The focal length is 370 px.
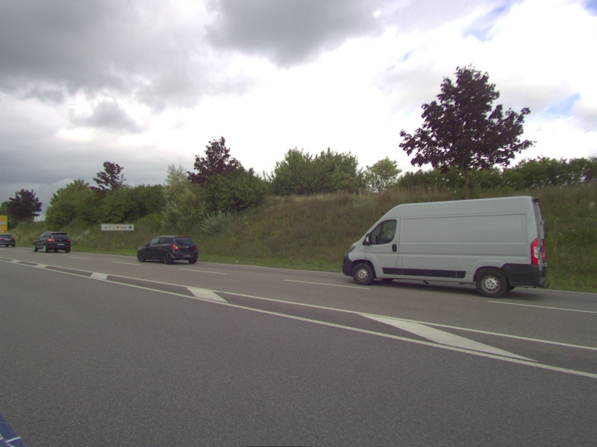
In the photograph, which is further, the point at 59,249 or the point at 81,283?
the point at 59,249

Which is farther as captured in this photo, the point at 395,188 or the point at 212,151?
the point at 212,151

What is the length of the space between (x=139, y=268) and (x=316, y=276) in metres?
8.08

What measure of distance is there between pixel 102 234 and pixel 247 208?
19.4 metres

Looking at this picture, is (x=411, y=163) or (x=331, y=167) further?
(x=331, y=167)

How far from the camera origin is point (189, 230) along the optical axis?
29924mm

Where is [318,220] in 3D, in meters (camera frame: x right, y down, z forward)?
(1.31, -0.21, 24.45)

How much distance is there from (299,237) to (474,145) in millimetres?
10490

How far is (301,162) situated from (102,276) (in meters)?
25.7

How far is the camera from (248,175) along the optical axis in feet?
105

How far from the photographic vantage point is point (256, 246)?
2404 cm

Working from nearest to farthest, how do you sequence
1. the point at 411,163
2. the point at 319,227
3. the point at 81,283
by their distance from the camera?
the point at 81,283, the point at 411,163, the point at 319,227

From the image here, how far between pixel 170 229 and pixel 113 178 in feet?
56.8

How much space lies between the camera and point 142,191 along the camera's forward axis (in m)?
38.7

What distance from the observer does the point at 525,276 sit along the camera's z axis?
899 centimetres

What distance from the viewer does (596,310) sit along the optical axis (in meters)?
7.82

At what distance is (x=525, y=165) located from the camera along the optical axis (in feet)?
77.4

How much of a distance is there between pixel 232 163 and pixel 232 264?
13208 mm

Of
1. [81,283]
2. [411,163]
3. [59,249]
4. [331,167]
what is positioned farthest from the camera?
[331,167]

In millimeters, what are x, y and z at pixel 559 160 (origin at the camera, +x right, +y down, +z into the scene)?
(14650, -3451, 21845)

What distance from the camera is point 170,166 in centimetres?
3340

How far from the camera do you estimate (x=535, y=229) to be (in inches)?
350

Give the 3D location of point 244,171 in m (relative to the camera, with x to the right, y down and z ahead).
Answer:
(-4.75, -4.45, 32.33)
